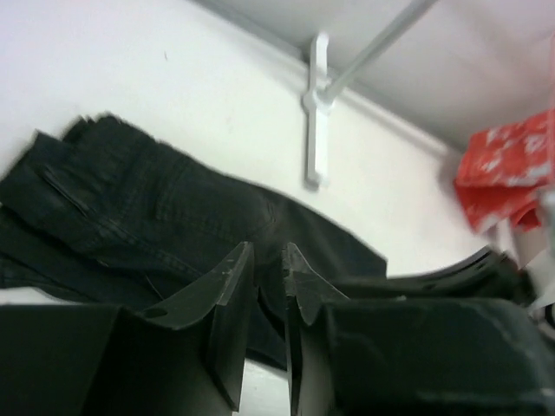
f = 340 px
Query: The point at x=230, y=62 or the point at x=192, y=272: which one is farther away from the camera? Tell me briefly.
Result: Probably the point at x=230, y=62.
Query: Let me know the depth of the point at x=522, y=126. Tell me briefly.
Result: The point at x=522, y=126 sits about 27.3 in away.
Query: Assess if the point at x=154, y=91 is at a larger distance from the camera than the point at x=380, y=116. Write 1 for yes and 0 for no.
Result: 0
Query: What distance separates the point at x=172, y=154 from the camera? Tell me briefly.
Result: Roughly 15.7 in.
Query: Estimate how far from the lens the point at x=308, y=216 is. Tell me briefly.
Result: Close to 18.2 in.
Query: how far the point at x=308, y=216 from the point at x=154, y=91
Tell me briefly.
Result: approx 11.0 in
